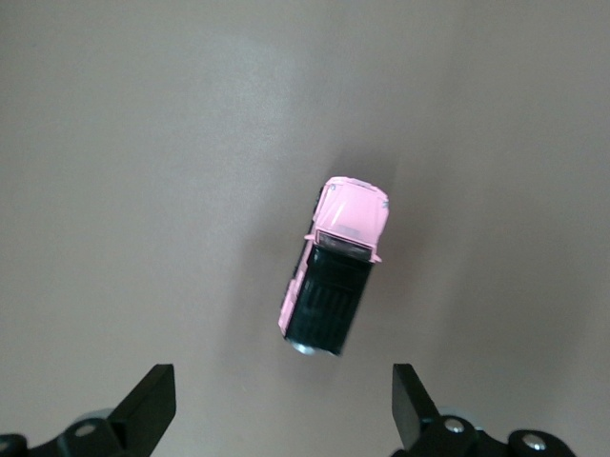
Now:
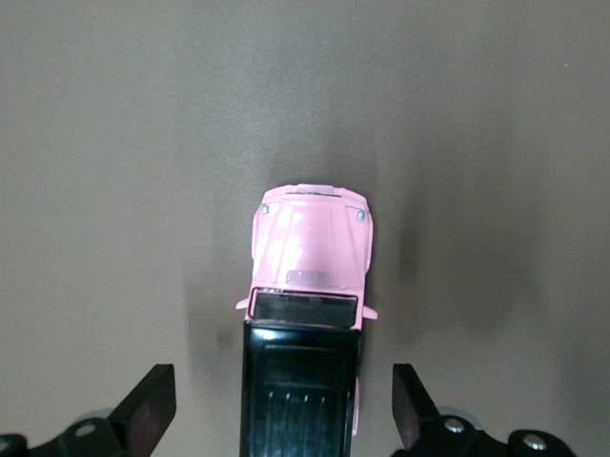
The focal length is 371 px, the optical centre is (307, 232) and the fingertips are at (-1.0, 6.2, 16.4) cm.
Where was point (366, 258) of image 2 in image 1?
[378, 227]
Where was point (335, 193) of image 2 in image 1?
[372, 188]
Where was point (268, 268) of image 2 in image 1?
[327, 221]
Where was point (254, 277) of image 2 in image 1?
[318, 224]
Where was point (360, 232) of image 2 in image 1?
[382, 214]
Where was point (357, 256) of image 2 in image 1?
[377, 226]
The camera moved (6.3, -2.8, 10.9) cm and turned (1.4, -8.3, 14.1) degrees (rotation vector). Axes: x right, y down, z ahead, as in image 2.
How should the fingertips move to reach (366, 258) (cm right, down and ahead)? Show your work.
Same point in image 1: (378, 227)
Lens distortion: small
Without the rotation = (378, 227) rotated by (-1.4, 8.3, -14.1) degrees = (433, 211)
Shift in x = 433 - 366 = 67 px
Pixels from centre = 433 - 307 = 126 px
Depth = (focal length * move right - pixels from centre * move ahead) / shift = (371 * 6.3 - 126 * 10.9) / 67 = (2337.3 - 1373.4) / 67 = 963.9 / 67 = 14.4 cm
Right of the camera = (x - centre x) * depth / focal length = (366 - 307) * 14.4 / 371 = 2.3 cm
Down from the camera = (y - centre y) * depth / focal length = (258 - 232) * 14.4 / 371 = 1.0 cm
Offset = (right, down, depth) - fingertips = (2.3, 1.0, 14.4) - (-1.0, 6.2, 16.4) = (3.3, -5.2, -2.0) cm
Would closing now pinch that exact spot? no
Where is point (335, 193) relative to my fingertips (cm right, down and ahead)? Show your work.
Same point in image 1: (372, 188)
Lens distortion: small
Without the rotation = (372, 188) rotated by (-1.4, 8.3, -14.1) degrees = (416, 174)
Shift in x = 416 - 335 = 81 px
Pixels from centre = 416 - 307 = 109 px
Depth = (focal length * move right - pixels from centre * move ahead) / shift = (371 * 6.3 - 109 * 10.9) / 81 = (2337.3 - 1188.1) / 81 = 1149.2 / 81 = 14.2 cm
Right of the camera = (x - centre x) * depth / focal length = (335 - 307) * 14.2 / 371 = 1.1 cm
Down from the camera = (y - centre y) * depth / focal length = (193 - 232) * 14.2 / 371 = -1.5 cm
Offset = (right, down, depth) - fingertips = (1.1, -1.5, 14.2) - (-1.0, 6.2, 16.4) = (2.1, -7.7, -2.2) cm
Would closing now pinch that exact spot? no
